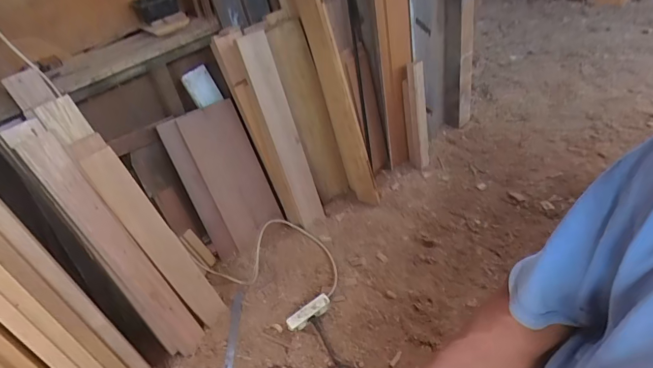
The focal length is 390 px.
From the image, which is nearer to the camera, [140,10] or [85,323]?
[85,323]

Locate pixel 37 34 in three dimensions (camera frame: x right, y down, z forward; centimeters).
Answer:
(-84.7, -43.8, 113.5)

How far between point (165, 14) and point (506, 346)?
129.4 centimetres

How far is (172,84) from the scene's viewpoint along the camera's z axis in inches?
53.04

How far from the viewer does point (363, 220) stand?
1.62m

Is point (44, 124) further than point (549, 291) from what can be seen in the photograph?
Yes

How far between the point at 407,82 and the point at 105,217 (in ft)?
4.57

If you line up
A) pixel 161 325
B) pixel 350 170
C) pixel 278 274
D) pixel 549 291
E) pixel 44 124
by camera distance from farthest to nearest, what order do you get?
pixel 350 170 → pixel 278 274 → pixel 161 325 → pixel 44 124 → pixel 549 291

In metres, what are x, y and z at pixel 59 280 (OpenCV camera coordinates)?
(-0.640, 0.232, 0.928)

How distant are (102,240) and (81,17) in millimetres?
662

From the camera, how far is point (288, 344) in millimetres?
1259

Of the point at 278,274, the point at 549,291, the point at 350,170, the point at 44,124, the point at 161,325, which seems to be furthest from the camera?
the point at 350,170

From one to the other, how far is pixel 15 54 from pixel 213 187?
2.295ft

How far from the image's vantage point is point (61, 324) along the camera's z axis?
939mm

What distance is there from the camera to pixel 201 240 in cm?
150.8

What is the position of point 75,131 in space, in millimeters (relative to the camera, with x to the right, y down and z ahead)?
(-651, -137, 1005)

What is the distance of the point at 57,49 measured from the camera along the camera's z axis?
1.11 metres

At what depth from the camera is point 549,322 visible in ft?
1.30

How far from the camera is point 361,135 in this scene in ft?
4.90

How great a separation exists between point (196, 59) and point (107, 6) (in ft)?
0.94

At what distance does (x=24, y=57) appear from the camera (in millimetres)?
1039

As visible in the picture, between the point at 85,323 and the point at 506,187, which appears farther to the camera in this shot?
the point at 506,187

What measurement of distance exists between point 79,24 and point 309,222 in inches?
39.51
